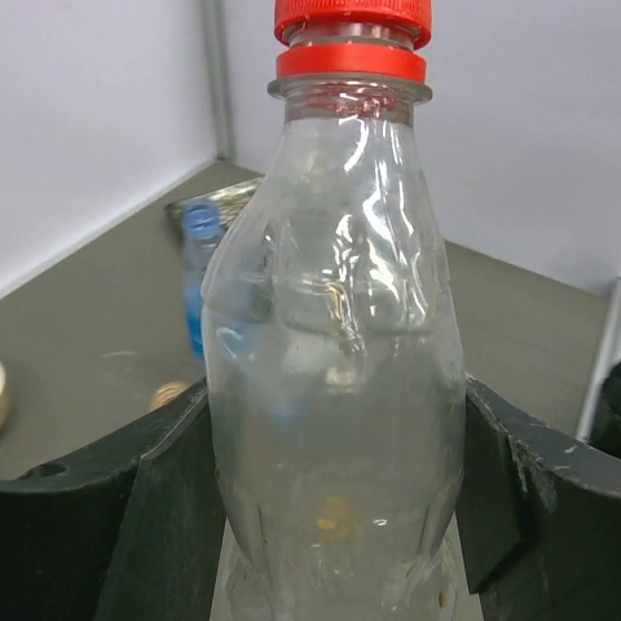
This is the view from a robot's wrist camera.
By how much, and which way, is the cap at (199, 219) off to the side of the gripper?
Left by 12.7 cm.

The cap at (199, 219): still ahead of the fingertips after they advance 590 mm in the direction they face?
No.

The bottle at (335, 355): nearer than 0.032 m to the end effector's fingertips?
No.

